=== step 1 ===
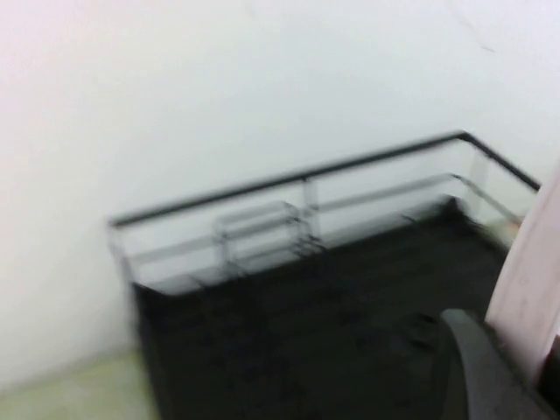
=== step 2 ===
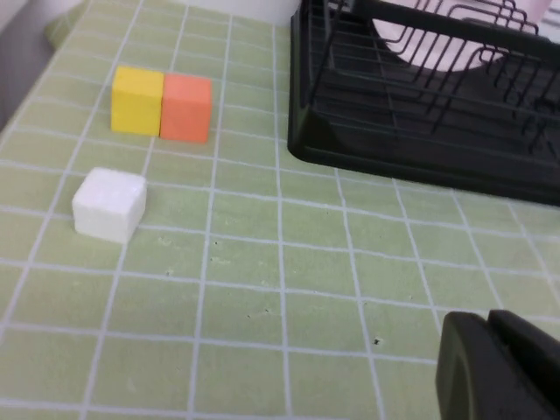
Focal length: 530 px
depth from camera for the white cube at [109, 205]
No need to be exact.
roughly 31 cm
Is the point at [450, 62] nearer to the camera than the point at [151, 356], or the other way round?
the point at [151, 356]
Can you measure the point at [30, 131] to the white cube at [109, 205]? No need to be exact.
roughly 13 cm
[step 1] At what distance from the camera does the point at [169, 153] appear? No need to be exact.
roughly 49 cm
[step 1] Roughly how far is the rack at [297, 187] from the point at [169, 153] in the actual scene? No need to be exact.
roughly 15 cm
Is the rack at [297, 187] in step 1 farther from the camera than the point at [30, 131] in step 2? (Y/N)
Y
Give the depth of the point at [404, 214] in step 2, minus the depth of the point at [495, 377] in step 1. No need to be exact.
32 cm
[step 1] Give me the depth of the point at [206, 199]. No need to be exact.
roughly 53 cm
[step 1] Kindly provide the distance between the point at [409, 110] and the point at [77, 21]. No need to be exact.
roughly 33 cm
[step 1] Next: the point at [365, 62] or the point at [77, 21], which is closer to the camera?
the point at [77, 21]
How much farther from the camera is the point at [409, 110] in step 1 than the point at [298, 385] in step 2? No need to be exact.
28 cm
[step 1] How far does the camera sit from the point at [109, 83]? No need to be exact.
roughly 43 cm
